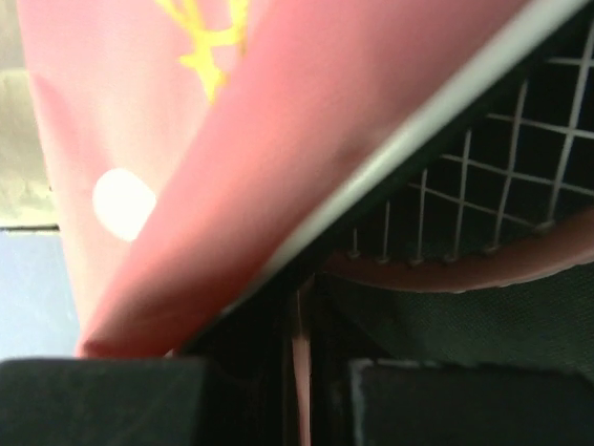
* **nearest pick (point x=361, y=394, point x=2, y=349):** point x=361, y=394
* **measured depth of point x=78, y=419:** 0.031 meters
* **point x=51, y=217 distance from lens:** 0.485 meters
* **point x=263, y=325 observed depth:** 0.098 meters
